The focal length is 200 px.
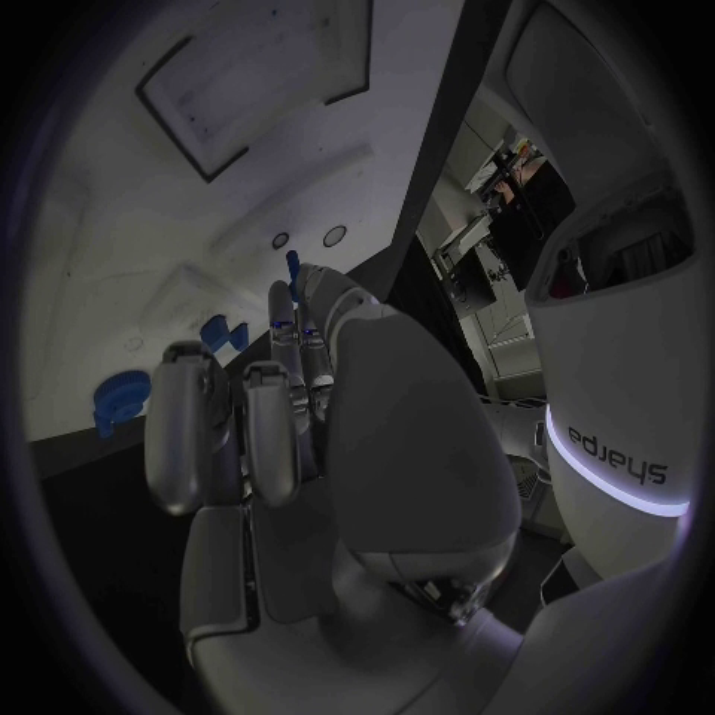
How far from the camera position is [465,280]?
129.5 cm

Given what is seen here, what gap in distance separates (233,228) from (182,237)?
0.03 metres

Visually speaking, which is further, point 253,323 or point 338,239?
point 253,323

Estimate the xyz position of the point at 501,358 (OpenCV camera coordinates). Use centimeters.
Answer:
(303.2, 2.4, 345.3)

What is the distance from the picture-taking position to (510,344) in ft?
10.32

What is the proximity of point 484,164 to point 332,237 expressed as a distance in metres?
0.97

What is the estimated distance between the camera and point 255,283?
0.15m

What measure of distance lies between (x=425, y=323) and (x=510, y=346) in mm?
3193

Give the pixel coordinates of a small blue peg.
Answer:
(292, 270)

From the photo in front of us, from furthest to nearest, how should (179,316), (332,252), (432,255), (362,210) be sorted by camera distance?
(432,255), (332,252), (362,210), (179,316)

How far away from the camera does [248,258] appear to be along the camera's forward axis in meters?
0.12

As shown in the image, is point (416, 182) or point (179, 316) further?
point (416, 182)

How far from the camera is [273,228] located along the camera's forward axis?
10.9cm

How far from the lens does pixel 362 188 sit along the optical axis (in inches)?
4.78

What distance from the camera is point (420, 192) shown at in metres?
0.18

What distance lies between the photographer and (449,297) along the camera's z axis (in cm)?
131.2

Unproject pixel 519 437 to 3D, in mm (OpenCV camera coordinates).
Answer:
(353, 137, 328)

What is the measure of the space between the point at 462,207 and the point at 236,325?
1.52 m
